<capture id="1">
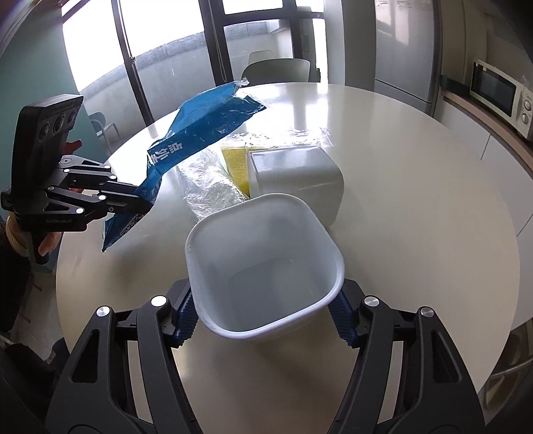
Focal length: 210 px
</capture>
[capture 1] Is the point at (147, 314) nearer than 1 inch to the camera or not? No.
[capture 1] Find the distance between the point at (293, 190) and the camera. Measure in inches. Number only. 4.7
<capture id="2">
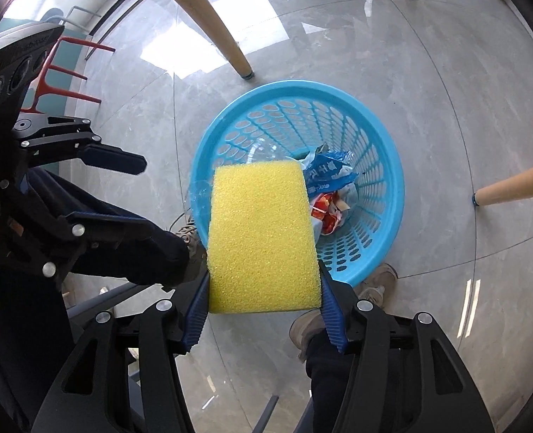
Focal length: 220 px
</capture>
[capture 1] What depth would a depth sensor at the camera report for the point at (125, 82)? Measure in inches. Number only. 84.3
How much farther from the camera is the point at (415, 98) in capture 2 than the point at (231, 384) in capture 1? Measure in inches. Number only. 10.0
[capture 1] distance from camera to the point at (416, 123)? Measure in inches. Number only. 12.1
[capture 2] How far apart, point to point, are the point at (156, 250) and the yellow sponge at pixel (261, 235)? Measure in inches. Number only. 12.1
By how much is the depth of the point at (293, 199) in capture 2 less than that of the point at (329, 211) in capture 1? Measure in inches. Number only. 0.8
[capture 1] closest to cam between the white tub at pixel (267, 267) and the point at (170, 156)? white tub at pixel (267, 267)
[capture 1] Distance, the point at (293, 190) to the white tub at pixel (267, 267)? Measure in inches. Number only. 2.0
